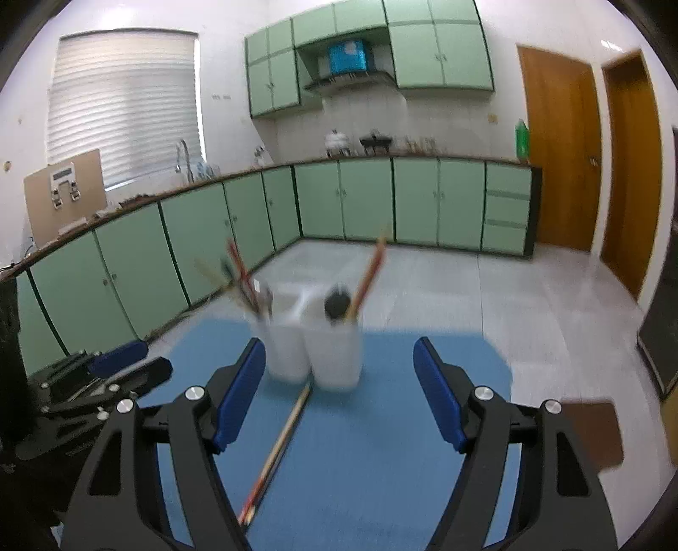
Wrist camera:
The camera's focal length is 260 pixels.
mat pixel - (403, 424)
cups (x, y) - (316, 352)
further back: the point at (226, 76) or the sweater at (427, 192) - Sweater not visible.
